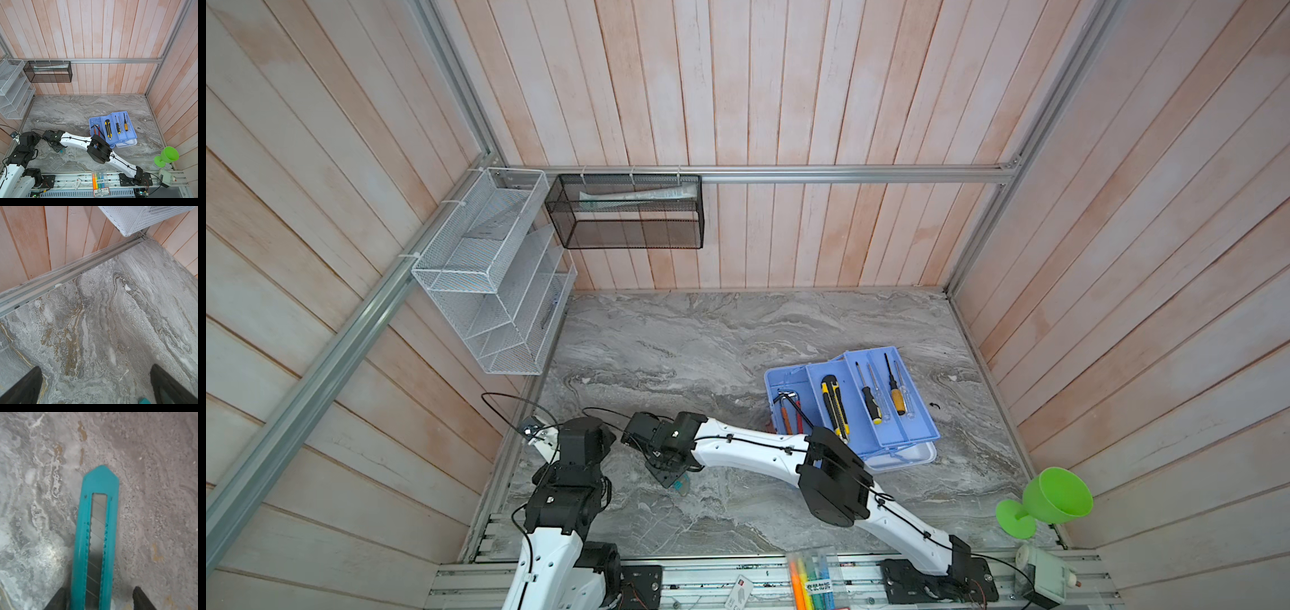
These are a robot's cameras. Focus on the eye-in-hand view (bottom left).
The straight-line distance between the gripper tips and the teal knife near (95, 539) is four centimetres.
